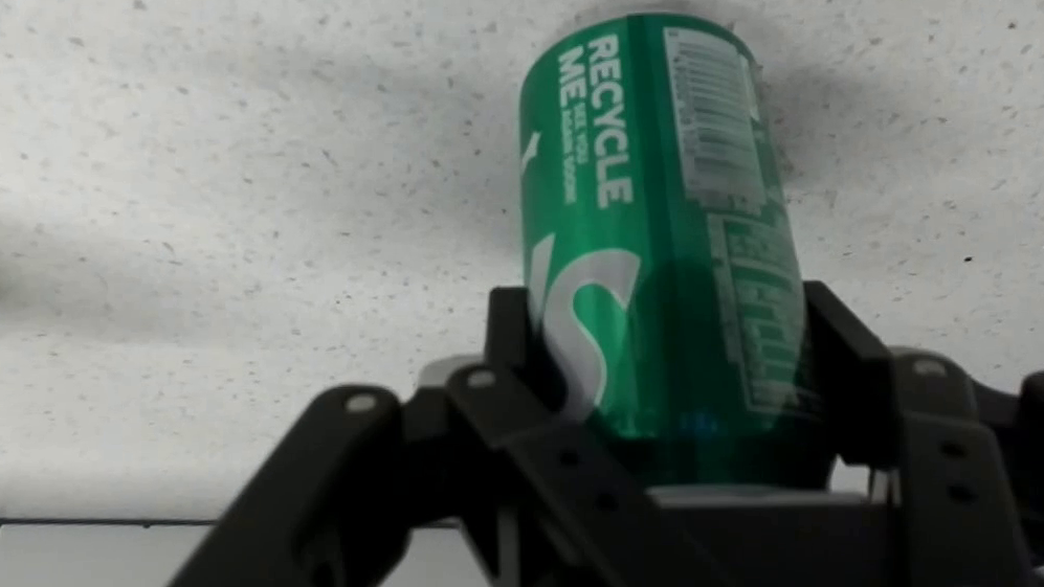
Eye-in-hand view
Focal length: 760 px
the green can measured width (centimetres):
5.3
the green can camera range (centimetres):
14.6
